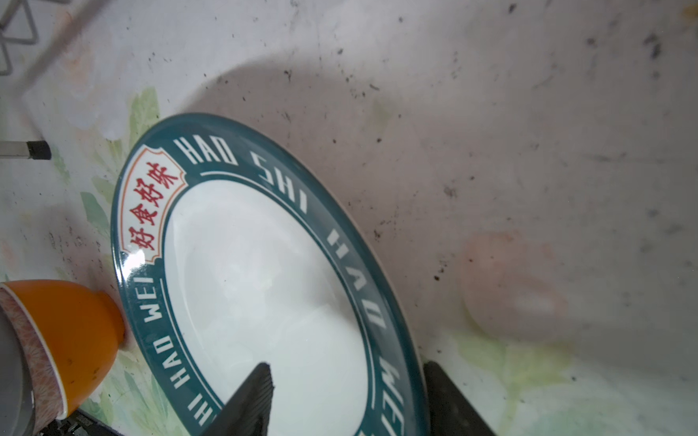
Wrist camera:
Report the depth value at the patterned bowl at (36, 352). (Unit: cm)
18.3
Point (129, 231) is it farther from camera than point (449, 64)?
yep
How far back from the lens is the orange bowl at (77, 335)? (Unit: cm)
20.7
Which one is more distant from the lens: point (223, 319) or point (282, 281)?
point (223, 319)
